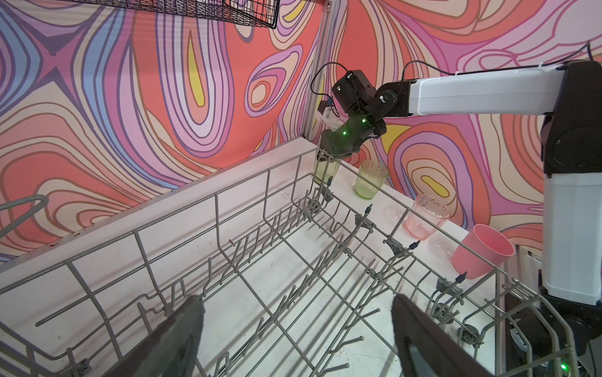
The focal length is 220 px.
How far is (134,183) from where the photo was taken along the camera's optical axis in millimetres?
499

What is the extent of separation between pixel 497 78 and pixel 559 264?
27.9cm

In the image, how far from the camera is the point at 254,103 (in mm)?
675

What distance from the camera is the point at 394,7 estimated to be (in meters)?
0.606

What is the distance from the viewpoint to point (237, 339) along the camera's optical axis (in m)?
0.348

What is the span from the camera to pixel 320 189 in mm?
535

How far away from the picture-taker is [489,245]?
1.690ft

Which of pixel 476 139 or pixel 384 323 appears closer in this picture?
pixel 384 323

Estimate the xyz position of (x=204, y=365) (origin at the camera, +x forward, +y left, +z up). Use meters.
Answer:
(0.317, 0.138, -0.234)

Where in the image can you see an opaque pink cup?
(482,250)

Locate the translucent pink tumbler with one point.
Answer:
(426, 216)

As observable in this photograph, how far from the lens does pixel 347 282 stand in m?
0.453

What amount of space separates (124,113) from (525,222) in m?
1.010

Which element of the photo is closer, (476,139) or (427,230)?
(427,230)

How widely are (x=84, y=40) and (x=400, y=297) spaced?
0.527 metres

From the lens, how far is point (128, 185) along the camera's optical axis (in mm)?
488

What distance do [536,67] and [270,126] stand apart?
64.6cm

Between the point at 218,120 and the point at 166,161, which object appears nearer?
the point at 166,161

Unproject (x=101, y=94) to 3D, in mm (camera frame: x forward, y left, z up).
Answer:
(385, 358, 157)
